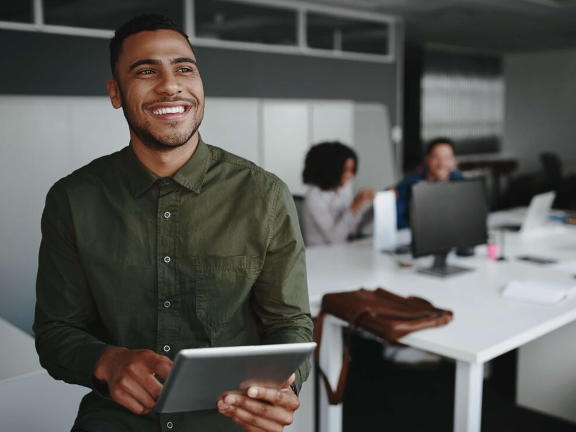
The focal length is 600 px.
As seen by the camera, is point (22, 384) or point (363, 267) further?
point (363, 267)

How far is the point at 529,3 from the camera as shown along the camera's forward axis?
6587mm

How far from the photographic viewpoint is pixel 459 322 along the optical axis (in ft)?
7.58

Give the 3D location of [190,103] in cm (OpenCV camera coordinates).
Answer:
(-23, -26, 140)

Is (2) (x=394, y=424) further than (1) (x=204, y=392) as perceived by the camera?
Yes

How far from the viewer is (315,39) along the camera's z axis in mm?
6784

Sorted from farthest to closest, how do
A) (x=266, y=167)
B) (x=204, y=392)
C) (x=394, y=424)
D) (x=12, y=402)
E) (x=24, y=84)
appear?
(x=266, y=167) > (x=24, y=84) > (x=394, y=424) > (x=12, y=402) > (x=204, y=392)

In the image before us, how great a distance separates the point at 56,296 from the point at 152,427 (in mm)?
404

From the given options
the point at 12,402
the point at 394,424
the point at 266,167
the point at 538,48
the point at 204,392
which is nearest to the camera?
the point at 204,392

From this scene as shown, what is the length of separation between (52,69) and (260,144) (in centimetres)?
197

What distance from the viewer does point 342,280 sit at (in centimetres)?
295

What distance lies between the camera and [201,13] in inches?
222

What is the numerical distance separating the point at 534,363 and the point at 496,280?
2.03 ft

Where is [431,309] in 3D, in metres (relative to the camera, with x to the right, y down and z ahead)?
(0.55, 0.36, 2.30)

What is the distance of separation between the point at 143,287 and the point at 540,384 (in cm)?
252

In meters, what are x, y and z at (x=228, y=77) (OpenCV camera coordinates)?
(-0.59, -1.37, 5.95)

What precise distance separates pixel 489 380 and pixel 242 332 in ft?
8.70

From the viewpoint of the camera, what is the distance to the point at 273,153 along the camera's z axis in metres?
5.92

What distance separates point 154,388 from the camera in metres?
1.24

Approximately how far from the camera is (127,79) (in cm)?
138

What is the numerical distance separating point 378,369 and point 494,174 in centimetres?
800

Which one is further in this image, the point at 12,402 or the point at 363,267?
the point at 363,267

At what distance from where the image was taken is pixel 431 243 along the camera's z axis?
292 centimetres
